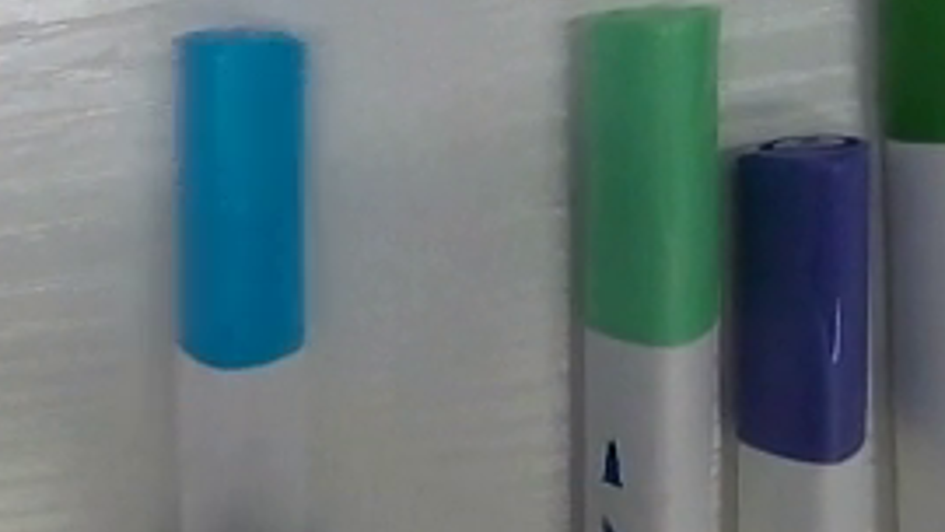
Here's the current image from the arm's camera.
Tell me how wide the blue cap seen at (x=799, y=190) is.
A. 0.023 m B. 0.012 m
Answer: B
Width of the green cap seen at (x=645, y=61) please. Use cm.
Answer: 1.2 cm
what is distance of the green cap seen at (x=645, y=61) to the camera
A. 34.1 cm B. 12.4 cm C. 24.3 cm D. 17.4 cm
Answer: B
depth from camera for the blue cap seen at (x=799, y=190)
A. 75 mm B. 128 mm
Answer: B
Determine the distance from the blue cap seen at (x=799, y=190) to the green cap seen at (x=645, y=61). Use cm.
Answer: 1.9 cm
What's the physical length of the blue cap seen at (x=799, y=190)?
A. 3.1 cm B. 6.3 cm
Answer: A
